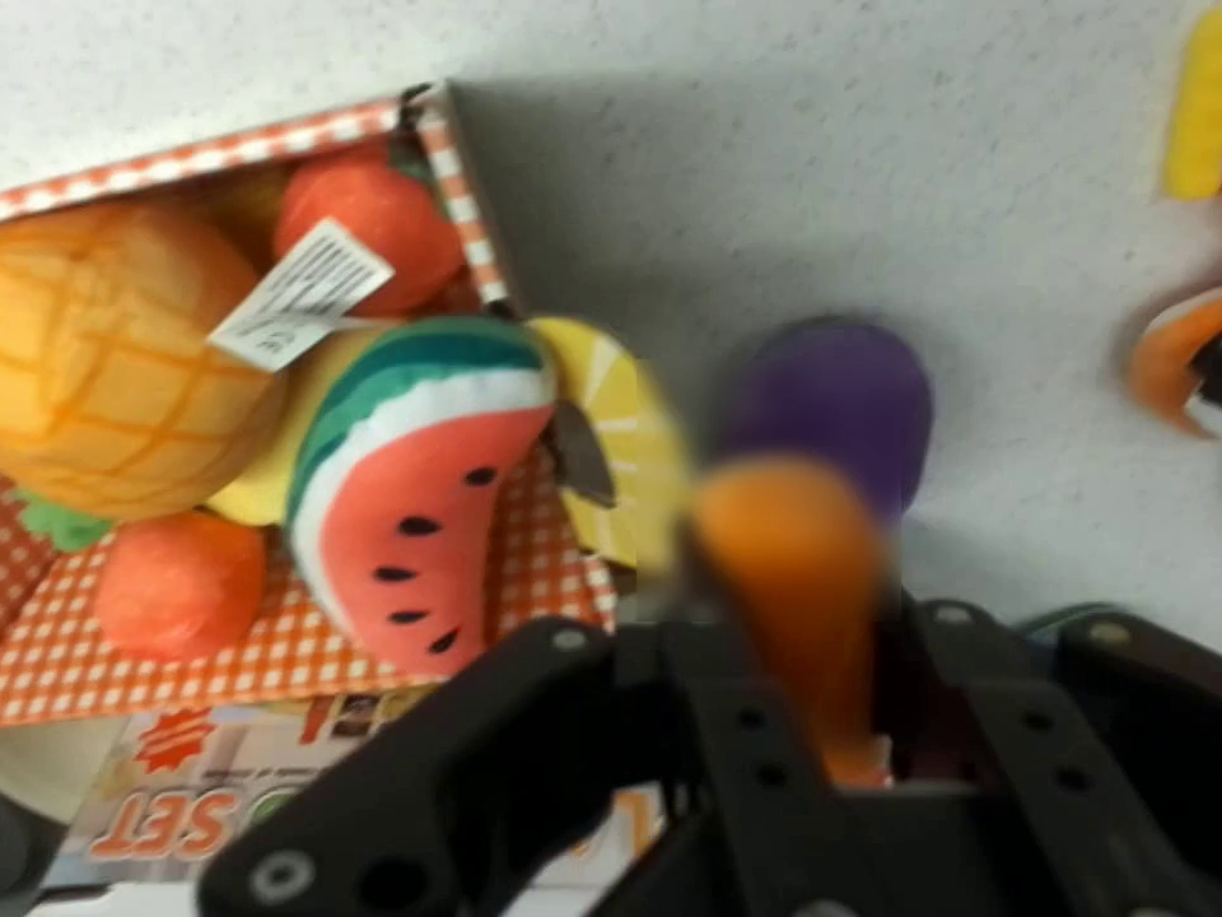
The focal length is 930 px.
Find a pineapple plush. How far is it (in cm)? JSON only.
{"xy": [89, 363], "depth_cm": 20.7}
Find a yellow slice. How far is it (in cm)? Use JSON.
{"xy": [630, 434], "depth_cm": 21.7}
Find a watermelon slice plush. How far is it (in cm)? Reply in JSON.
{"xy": [420, 522], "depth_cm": 22.3}
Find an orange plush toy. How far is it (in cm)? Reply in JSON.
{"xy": [789, 549], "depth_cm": 14.4}
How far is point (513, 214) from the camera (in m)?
0.307
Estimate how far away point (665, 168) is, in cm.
29.3
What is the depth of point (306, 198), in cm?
24.0
